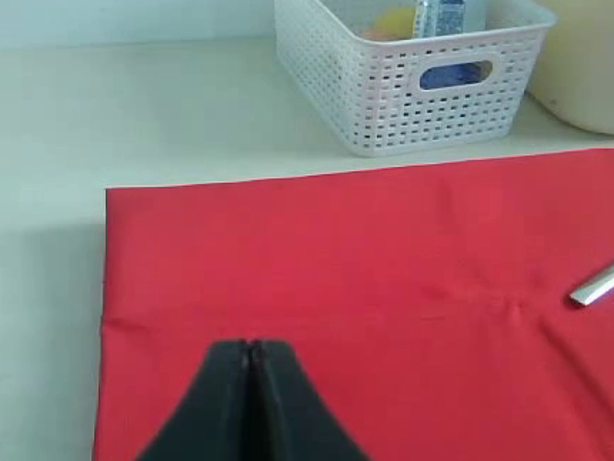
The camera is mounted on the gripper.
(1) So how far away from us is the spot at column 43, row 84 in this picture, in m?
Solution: Seen from the camera, the spot at column 43, row 84 lies at a depth of 0.570 meters.
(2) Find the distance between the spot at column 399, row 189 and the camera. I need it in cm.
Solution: The camera sees the spot at column 399, row 189 at a depth of 43.4 centimeters.
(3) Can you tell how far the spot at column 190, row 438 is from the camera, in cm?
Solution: The distance from the camera to the spot at column 190, row 438 is 8.4 centimeters.
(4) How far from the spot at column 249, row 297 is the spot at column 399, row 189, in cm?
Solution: The vector from the spot at column 399, row 189 to the spot at column 249, row 297 has a length of 12.6 centimeters.
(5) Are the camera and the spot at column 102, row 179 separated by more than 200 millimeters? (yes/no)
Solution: yes
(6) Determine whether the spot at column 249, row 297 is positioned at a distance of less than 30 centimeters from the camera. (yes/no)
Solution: no
